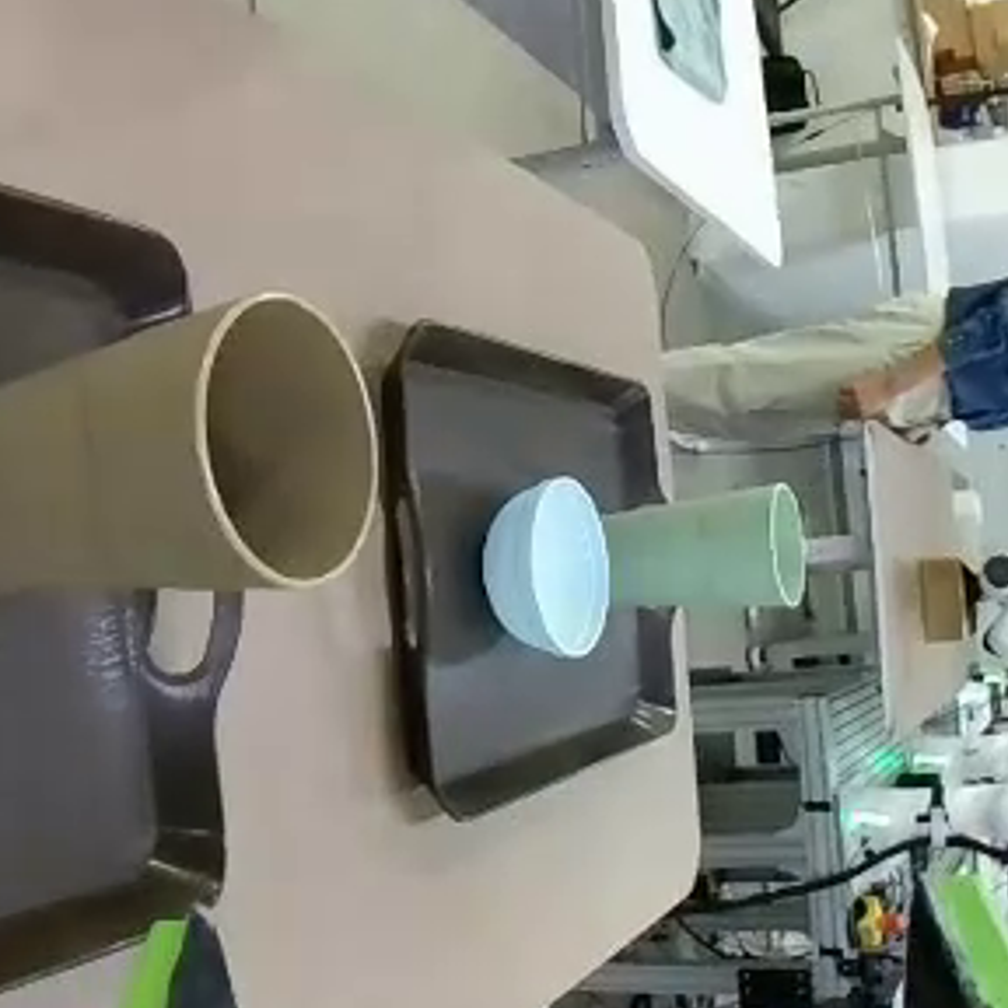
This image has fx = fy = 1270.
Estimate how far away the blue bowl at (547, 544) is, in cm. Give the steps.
Actual size ≈ 10.3 cm
Edges: (546, 481), (546, 652)
Apparent size = 652 - 481 = 171 px
Distance = focal length * actual size / apparent size = 1270 * 10.3 / 171 = 76.5 cm
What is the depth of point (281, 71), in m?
0.636
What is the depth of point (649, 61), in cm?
123.6
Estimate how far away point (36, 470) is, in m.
0.346
